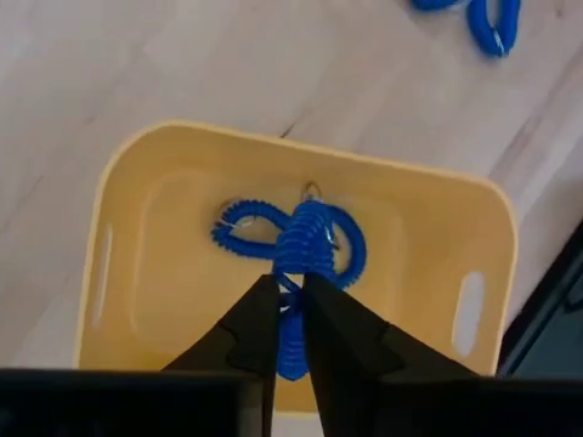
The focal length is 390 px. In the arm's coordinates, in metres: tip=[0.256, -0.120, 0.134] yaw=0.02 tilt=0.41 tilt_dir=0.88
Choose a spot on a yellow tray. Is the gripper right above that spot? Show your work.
Yellow tray: at (165, 281)
Spot straight below the gripper: (196, 245)
Gap right in the image ≈ -0.018 m
Gap up in the image ≈ -0.022 m
Image right, in the arm's axes = (cos(yaw), sin(yaw)) = (cos(0.02), sin(0.02)) = (1.000, 0.020)
Image up, in the arm's axes = (-sin(yaw), cos(yaw)) = (-0.020, 1.000)
Move = gap right * image right + gap up * image up = -0.018 * (1.000, 0.020) + (-0.022) * (-0.020, 1.000) = (-0.018, -0.022) m
Target = tip + move = (0.256, -0.120) + (-0.018, -0.022) = (0.238, -0.142) m
Length of the move = sqrt((-0.018)^2 + (-0.022)^2) = 0.028 m
Lined up (within 0.02 m)? 0.028 >= 0.02, so no
